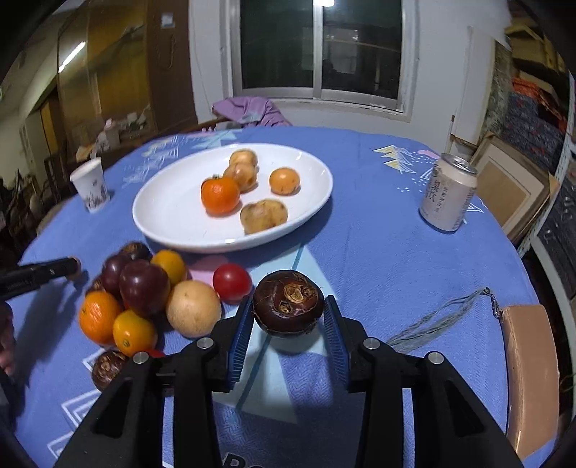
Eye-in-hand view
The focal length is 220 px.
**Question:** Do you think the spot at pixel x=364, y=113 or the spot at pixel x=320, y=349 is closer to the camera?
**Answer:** spot at pixel x=320, y=349

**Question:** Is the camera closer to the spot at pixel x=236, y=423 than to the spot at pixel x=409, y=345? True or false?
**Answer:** true

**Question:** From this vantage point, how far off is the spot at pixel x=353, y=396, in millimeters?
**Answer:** 118

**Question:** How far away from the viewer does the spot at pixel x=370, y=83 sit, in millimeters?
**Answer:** 1042

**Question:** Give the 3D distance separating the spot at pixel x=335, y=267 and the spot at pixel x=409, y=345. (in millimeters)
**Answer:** 98

